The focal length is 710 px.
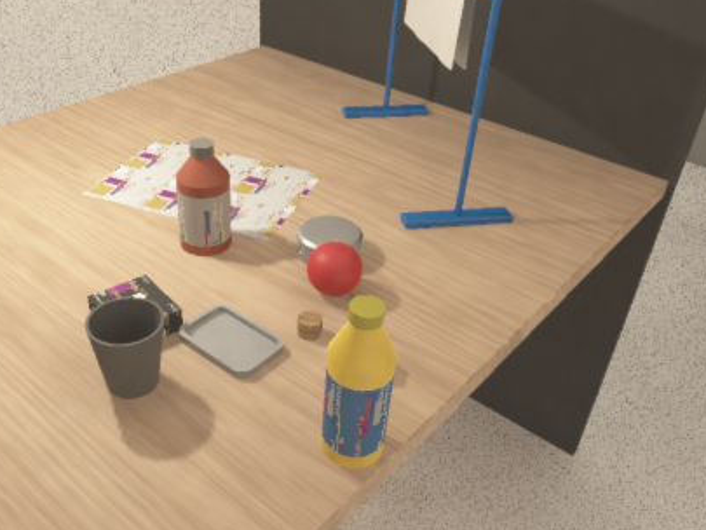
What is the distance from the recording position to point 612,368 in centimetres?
179.4

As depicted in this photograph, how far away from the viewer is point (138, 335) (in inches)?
28.42

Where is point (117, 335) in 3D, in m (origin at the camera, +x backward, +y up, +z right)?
(-0.714, -0.072, -0.240)

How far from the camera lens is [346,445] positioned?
637mm

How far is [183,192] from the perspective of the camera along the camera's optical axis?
0.863 meters

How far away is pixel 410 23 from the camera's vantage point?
1.128 metres

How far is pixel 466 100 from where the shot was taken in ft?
4.424

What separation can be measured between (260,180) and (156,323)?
1.414 feet

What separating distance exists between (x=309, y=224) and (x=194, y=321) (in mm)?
218

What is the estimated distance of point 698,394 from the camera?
174.2 cm

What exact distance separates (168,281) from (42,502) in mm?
325

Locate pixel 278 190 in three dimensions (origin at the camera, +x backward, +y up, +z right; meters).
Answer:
(-1.064, 0.111, -0.113)

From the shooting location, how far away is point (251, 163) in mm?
1133

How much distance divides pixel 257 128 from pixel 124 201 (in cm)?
32.2

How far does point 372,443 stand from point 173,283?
1.145 feet

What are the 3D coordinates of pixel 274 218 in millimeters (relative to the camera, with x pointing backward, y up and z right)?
(-998, 65, -111)

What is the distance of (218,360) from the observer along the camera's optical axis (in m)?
0.740

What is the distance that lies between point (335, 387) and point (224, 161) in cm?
61.9
